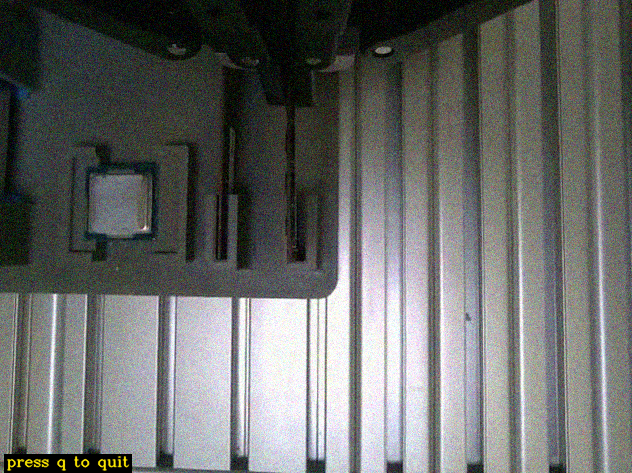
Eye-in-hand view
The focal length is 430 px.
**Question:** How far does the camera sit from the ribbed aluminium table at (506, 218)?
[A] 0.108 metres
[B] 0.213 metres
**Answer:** [B]

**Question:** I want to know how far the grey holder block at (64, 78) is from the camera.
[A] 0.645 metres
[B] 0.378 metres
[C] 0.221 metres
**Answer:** [C]

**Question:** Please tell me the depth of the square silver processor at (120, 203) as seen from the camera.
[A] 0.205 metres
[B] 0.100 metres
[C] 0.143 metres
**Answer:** [A]

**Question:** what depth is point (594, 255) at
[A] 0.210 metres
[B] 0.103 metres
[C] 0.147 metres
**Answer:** [A]

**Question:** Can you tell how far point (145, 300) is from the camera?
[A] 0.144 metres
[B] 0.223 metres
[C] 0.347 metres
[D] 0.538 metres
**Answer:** [B]

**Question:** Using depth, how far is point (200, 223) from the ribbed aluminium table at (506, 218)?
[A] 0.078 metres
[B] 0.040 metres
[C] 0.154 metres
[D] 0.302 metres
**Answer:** [C]

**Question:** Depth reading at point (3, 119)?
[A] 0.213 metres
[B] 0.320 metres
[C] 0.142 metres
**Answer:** [A]

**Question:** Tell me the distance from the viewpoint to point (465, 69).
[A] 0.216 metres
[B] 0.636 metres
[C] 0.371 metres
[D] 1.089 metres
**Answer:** [A]

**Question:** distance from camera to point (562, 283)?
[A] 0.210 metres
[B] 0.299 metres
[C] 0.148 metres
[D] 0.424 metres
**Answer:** [A]

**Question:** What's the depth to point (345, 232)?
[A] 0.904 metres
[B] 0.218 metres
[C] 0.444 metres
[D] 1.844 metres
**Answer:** [B]

